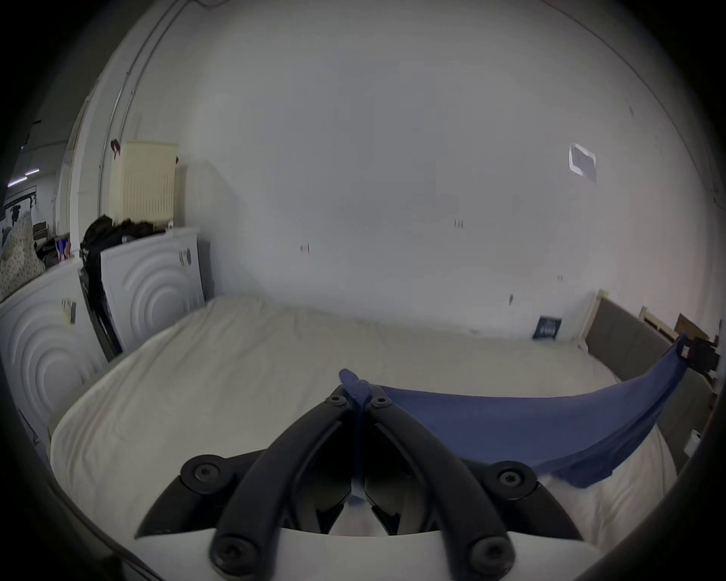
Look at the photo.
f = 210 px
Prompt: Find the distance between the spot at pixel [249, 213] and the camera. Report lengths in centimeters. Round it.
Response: 78 cm

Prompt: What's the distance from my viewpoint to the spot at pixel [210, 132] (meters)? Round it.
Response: 0.61 m

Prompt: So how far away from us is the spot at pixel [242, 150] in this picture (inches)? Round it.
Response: 27 in

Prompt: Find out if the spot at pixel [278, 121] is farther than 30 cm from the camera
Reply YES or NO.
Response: YES

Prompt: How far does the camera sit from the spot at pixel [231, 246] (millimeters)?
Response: 821 mm

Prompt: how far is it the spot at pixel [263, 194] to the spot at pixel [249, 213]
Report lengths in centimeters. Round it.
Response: 10 cm

